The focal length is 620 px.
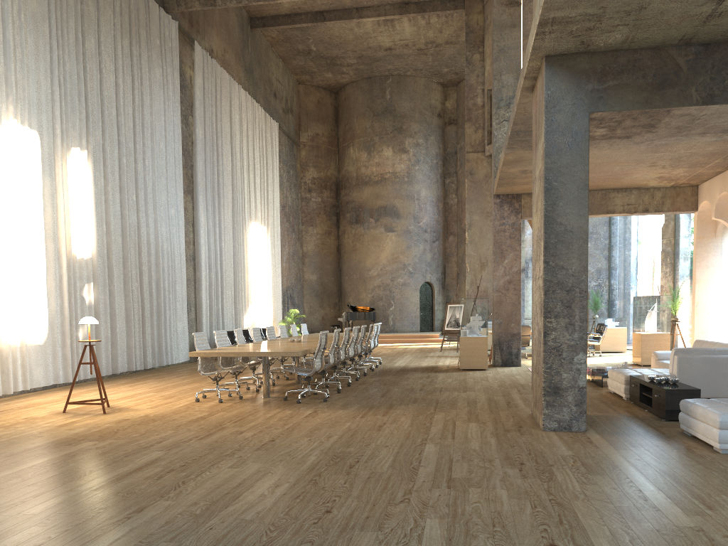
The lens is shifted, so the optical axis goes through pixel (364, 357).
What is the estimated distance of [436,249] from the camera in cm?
2856

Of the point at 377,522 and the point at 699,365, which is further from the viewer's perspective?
the point at 699,365

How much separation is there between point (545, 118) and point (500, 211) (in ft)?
25.3

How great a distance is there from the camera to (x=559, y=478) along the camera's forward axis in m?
4.76

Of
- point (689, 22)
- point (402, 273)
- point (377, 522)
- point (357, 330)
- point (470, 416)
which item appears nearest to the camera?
point (377, 522)

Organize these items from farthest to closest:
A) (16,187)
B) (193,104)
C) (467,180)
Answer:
(467,180) → (193,104) → (16,187)

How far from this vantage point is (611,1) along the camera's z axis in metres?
5.24

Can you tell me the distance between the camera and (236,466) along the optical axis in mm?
5301

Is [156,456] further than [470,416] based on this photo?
No

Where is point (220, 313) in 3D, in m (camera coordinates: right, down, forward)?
(-4.26, -1.30, 18.60)

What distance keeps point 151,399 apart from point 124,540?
6.26 metres

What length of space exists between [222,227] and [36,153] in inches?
319

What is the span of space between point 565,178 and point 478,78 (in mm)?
16027

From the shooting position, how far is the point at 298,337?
13.6m

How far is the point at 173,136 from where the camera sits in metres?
15.7

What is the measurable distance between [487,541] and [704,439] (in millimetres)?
3392

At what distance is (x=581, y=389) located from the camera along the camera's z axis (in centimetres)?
652

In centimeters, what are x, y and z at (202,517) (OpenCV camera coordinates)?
(-102, 102, 396)

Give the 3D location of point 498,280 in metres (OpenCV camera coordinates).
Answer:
(3.03, -1.73, 14.06)

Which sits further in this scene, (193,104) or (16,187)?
(193,104)

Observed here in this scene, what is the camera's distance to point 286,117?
2620 cm

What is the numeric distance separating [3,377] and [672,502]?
9640mm

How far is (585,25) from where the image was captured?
567 cm
